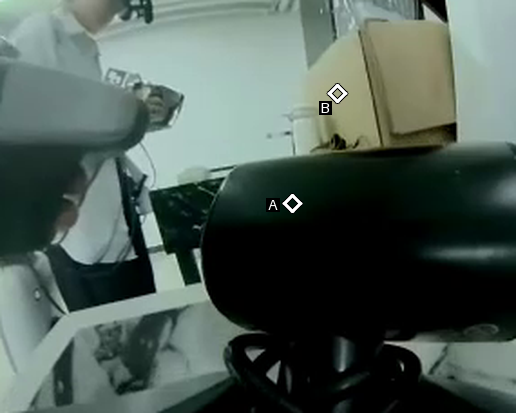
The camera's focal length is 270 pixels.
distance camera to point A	6.8 cm
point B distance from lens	70.0 cm
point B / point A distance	73.2 cm
